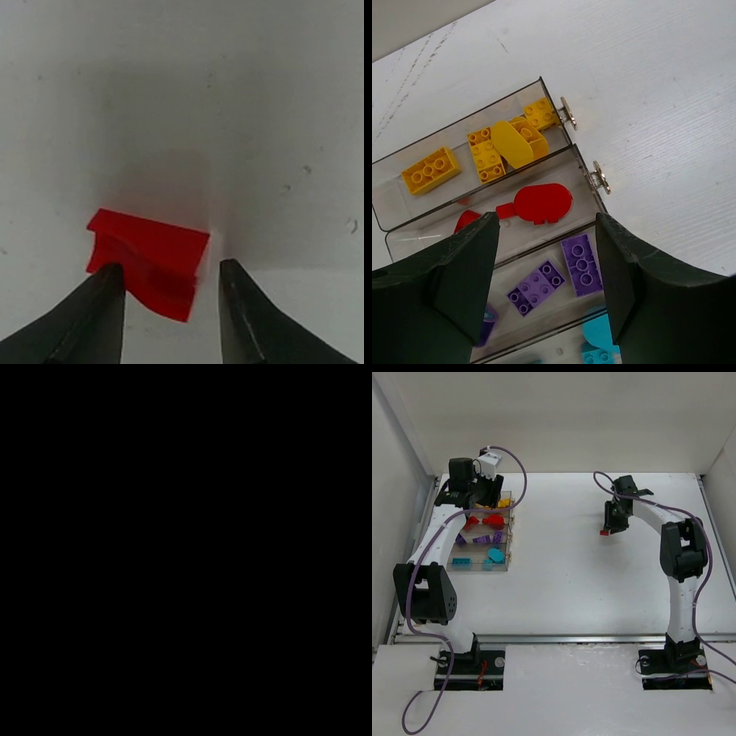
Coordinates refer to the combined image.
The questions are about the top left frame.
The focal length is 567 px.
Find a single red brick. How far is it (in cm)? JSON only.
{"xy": [149, 257], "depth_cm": 14.6}
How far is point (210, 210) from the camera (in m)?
0.148
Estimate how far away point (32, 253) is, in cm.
17.0
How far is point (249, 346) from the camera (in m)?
0.089
